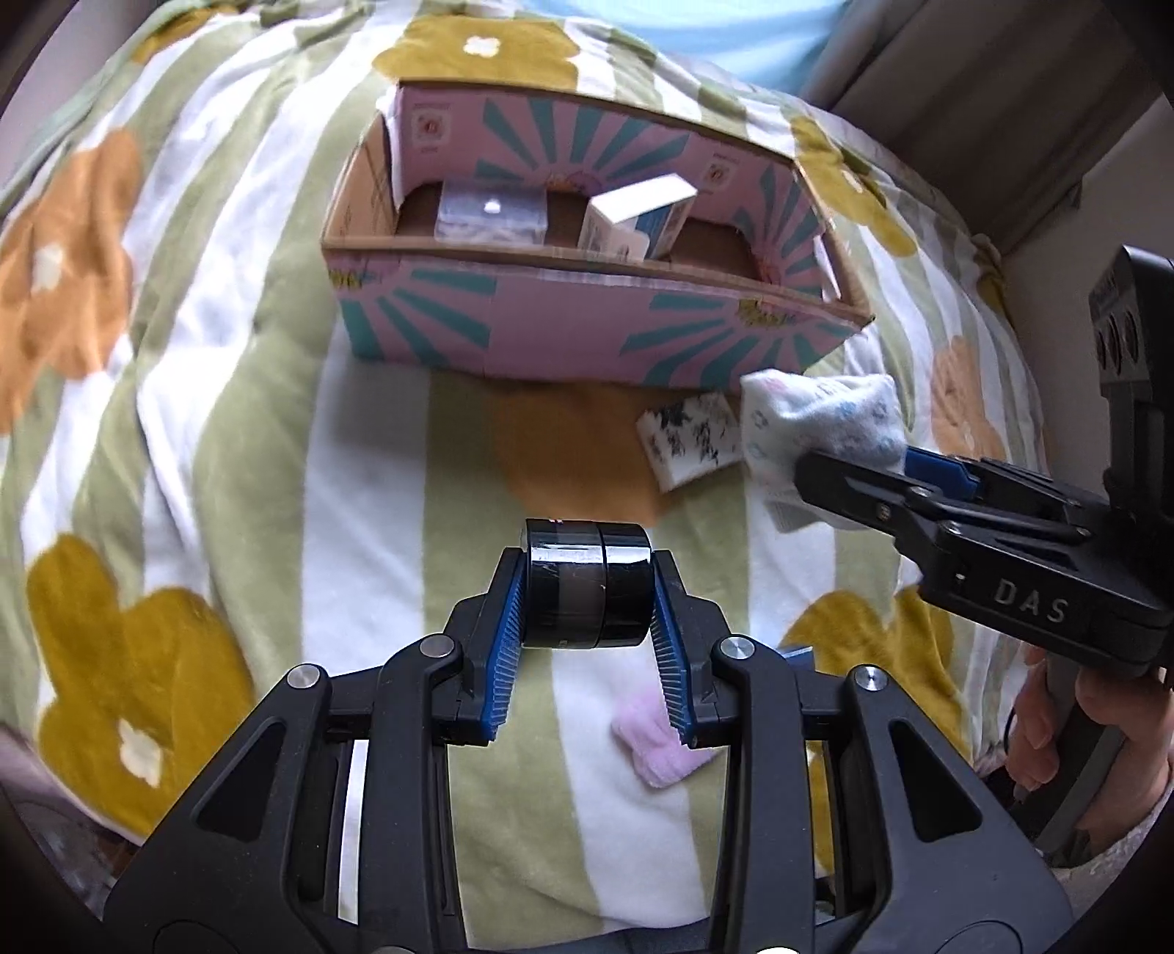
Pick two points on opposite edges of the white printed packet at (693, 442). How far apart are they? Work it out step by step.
Physical size ≈ 4.8 cm
Endpoints: (678, 401), (706, 474)
Apparent size = √((706 − 678)² + (474 − 401)²) = 78 px
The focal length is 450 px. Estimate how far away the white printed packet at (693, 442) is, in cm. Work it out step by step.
Distance = focal length × physical size ÷ apparent size = 450 × 4.8 ÷ 78 = 27.7 cm
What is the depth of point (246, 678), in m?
0.17
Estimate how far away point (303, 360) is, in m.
0.23
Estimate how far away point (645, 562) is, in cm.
10.5
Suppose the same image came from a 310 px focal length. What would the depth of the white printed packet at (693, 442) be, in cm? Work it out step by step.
Distance = focal length × physical size ÷ apparent size = 310 × 4.8 ÷ 78 = 19.1 cm
